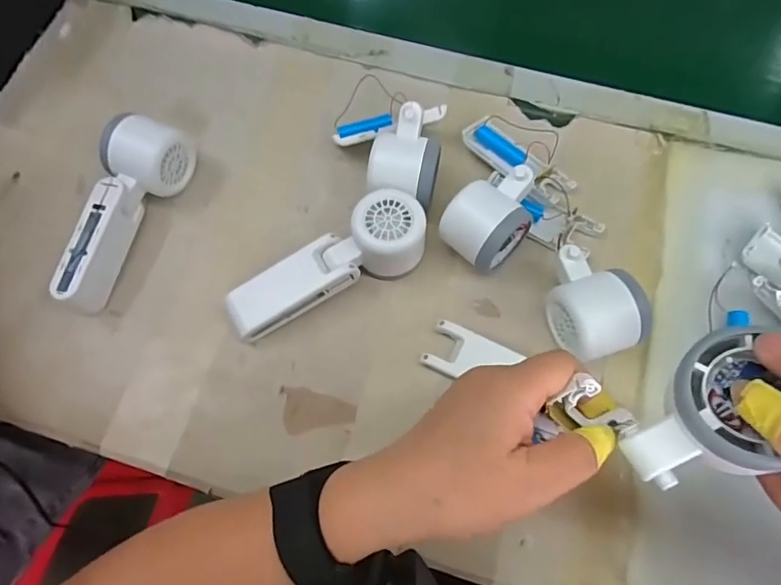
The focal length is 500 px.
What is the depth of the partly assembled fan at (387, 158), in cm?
41.9
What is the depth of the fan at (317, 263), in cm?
39.1
